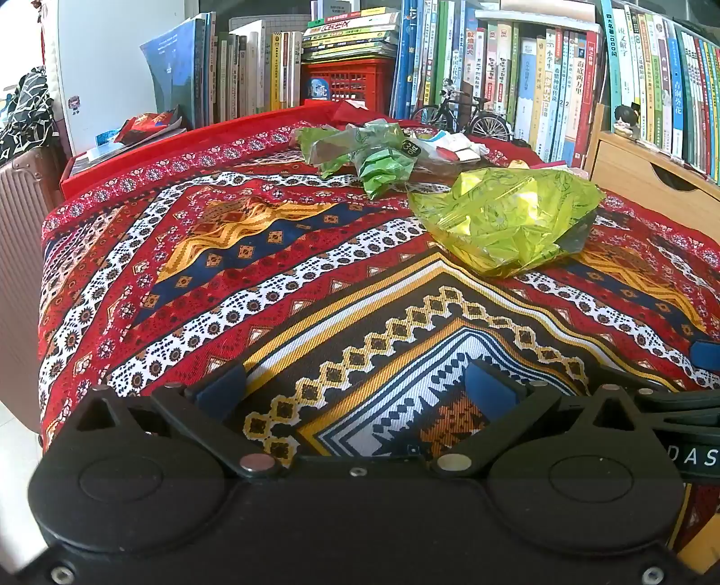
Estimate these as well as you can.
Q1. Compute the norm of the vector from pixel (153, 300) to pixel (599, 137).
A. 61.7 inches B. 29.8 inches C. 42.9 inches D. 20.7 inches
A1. D

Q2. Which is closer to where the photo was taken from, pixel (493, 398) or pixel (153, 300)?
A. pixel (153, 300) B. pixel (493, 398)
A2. B

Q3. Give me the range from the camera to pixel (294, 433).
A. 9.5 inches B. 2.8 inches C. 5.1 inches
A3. C

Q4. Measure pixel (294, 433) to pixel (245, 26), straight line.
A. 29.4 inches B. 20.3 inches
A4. A

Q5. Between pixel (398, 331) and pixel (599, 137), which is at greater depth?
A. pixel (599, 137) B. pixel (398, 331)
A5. A

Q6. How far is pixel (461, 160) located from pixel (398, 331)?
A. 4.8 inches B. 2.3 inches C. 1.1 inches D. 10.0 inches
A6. D

